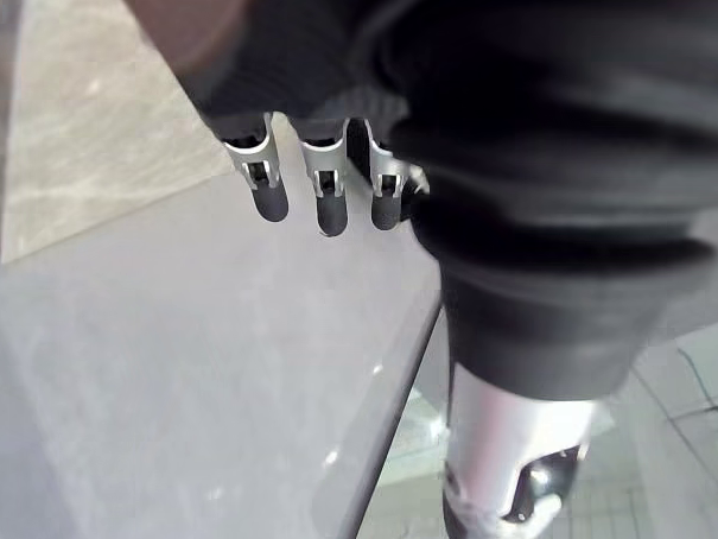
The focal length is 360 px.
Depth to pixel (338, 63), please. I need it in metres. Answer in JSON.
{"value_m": 0.066}
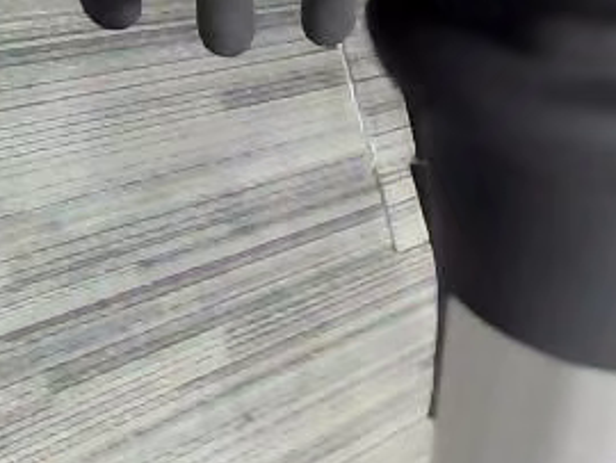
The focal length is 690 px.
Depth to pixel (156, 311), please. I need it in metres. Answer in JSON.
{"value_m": 0.655}
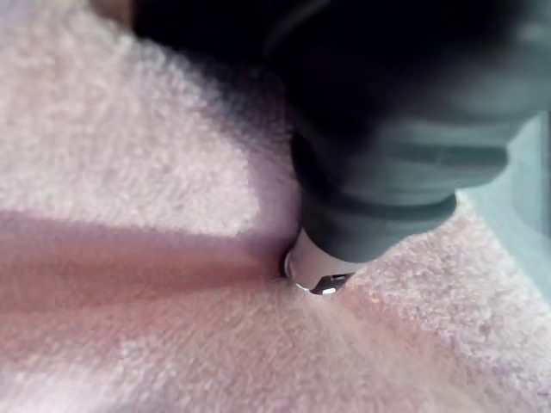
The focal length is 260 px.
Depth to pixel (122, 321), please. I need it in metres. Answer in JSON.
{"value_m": 0.080}
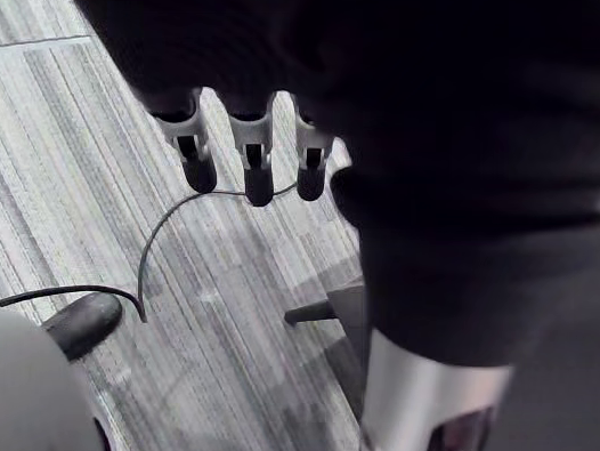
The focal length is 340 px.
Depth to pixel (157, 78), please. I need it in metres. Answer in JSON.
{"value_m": 0.087}
